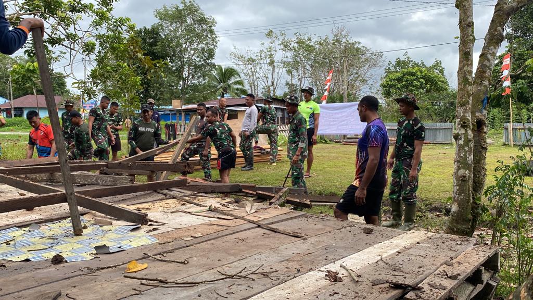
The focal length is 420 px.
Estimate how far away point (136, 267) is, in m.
2.811
